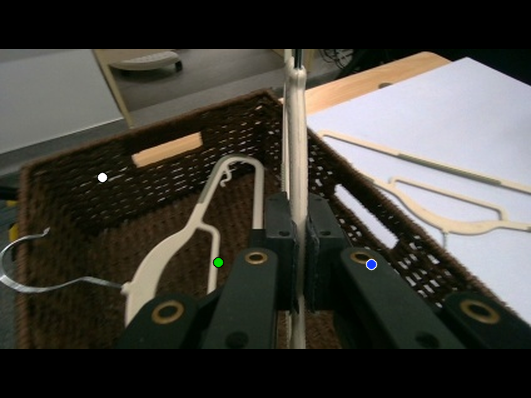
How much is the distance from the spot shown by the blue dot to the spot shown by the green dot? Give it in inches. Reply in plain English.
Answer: Straight-line distance, the spot shown by the blue dot to the spot shown by the green dot: 10.3 in.
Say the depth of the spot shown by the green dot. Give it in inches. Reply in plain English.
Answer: The z-distance from the camera to the spot shown by the green dot is 12.3 in.
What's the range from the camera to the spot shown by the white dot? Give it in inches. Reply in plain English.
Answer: The distance between the lens and the spot shown by the white dot is 11.3 in.
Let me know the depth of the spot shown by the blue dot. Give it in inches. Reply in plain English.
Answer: The range from the camera to the spot shown by the blue dot is 2.7 in.
